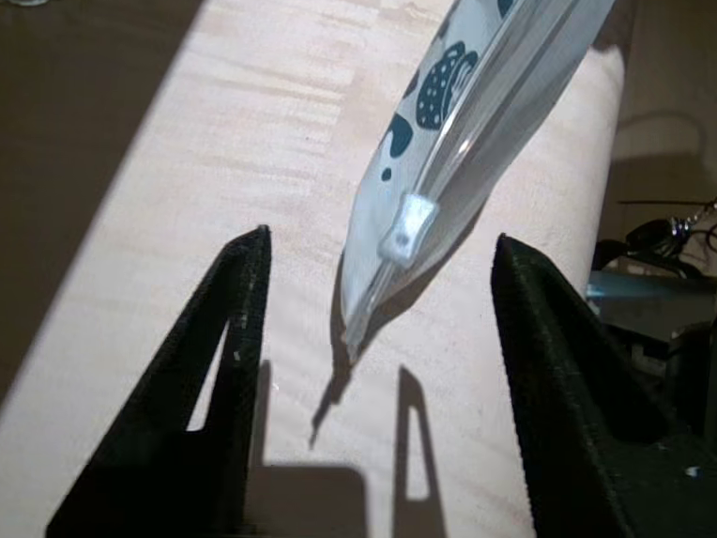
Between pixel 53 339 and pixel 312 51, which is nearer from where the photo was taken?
pixel 53 339

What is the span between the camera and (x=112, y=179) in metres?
0.248

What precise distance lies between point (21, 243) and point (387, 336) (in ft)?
0.489

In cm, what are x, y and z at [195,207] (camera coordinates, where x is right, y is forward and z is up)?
(-6.7, 24.8, 2.5)

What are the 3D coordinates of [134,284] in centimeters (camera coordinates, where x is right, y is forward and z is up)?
(-8.8, 23.5, -0.6)

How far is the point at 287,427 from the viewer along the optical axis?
8.85 inches

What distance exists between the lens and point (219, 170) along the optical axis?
255 mm

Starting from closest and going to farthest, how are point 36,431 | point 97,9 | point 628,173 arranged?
point 36,431
point 97,9
point 628,173

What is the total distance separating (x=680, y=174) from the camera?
1.207 m

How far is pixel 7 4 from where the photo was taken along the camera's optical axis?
0.268m

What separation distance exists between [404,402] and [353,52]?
0.160 m

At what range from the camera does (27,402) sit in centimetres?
21.7

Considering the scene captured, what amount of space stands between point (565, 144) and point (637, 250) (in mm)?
363

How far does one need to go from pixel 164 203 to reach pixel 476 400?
0.482 ft

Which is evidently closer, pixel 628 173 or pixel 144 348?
pixel 144 348

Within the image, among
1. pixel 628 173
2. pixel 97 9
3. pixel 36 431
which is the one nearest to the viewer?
pixel 36 431

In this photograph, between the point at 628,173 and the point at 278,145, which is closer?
the point at 278,145

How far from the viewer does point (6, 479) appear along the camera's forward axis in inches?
8.18

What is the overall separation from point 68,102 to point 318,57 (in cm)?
11.2

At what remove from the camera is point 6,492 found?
20.7 centimetres

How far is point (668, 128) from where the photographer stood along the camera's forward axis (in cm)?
123.5

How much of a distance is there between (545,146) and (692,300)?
25.63 inches

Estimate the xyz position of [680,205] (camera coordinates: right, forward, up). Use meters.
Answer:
(0.612, 1.183, 0.122)
